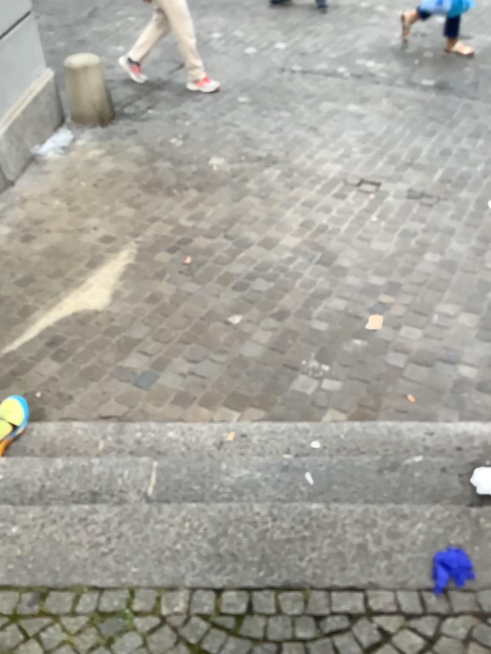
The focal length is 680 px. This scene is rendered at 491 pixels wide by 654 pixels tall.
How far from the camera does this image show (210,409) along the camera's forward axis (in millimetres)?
2685

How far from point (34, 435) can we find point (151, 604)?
3.52 feet

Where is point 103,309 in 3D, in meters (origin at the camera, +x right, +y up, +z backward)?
(-0.67, 0.08, -3.25)

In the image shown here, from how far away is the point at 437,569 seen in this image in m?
1.60

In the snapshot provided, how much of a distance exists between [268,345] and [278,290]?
0.43 meters

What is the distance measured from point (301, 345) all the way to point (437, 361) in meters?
0.59

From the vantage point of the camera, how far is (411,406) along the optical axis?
261cm

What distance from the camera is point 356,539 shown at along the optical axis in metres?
1.69

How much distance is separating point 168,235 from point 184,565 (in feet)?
7.97

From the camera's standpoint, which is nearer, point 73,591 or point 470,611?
point 470,611

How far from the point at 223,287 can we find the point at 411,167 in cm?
179

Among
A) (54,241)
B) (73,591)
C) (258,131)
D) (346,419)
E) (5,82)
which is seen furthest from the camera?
(258,131)

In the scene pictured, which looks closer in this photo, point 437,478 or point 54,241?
point 437,478

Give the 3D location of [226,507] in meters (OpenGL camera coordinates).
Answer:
(-0.05, -0.49, -1.84)

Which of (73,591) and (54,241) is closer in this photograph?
(73,591)

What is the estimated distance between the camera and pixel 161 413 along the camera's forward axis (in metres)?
2.67

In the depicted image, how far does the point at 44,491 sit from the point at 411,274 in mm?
2142

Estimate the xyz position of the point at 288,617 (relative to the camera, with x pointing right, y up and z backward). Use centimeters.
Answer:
(10, -66, -153)

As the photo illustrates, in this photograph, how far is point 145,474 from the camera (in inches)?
83.4

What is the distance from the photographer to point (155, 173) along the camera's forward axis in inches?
176

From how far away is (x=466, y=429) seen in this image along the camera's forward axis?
2.40 meters

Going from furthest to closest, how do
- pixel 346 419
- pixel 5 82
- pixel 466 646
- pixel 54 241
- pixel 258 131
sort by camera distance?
pixel 258 131 > pixel 5 82 > pixel 54 241 > pixel 346 419 > pixel 466 646

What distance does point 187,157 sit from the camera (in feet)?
15.3
